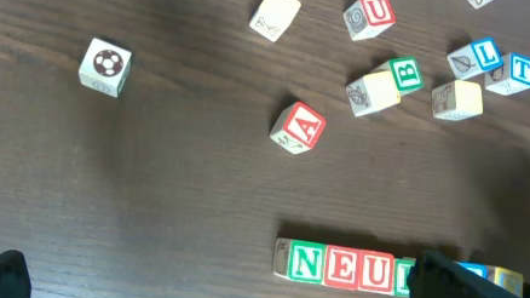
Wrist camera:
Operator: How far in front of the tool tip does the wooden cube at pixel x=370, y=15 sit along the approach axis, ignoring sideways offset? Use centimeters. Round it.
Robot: 30 centimeters in the pointing direction.
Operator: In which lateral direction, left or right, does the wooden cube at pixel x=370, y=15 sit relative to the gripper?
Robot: right
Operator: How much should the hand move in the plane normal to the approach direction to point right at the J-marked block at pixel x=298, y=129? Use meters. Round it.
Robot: You'd move 0.07 meters right and 0.06 meters down.
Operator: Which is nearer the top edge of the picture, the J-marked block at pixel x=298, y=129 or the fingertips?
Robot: The J-marked block at pixel x=298, y=129 is nearer the top of the picture than the fingertips.
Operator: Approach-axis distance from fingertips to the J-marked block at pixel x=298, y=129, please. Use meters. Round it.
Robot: Something like 0.22 meters.
